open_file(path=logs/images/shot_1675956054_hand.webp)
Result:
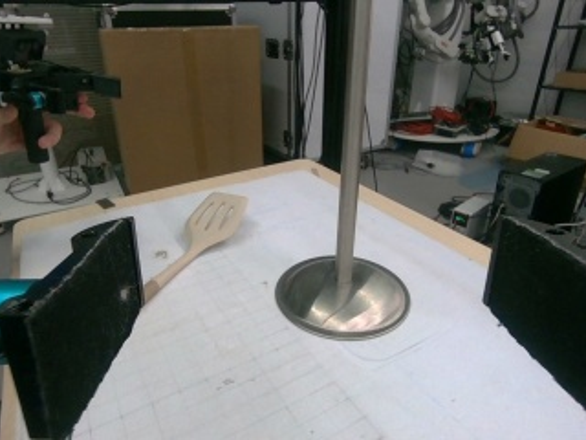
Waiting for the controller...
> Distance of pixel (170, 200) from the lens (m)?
0.68 metres
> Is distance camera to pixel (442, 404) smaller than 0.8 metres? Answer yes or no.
yes
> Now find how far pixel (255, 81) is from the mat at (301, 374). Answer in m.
1.96 metres
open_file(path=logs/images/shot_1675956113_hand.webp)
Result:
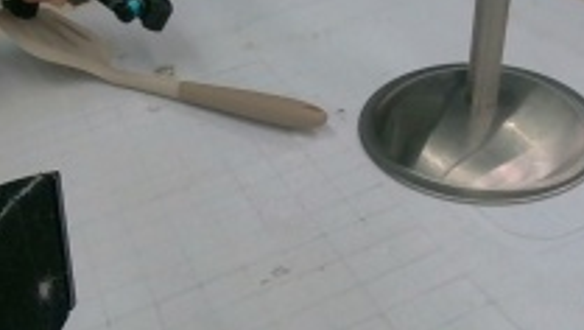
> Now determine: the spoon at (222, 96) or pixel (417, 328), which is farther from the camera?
the spoon at (222, 96)
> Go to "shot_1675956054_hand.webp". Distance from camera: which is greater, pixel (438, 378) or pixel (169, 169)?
pixel (169, 169)
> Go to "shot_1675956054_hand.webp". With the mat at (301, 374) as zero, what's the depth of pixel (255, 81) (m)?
1.75 metres
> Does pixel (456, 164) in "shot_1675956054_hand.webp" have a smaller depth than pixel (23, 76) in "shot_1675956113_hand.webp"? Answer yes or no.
no
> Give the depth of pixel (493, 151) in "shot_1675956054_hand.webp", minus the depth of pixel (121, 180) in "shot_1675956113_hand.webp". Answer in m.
2.82 metres
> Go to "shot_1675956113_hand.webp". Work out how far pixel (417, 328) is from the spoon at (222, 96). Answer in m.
0.22 metres
